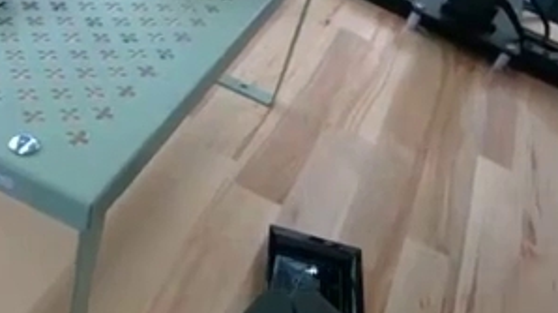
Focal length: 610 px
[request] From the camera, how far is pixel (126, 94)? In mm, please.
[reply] Approx. 211 mm
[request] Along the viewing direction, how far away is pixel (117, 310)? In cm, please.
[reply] Approx. 31.5 cm
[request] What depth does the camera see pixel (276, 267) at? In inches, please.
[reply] Approx. 14.3 in
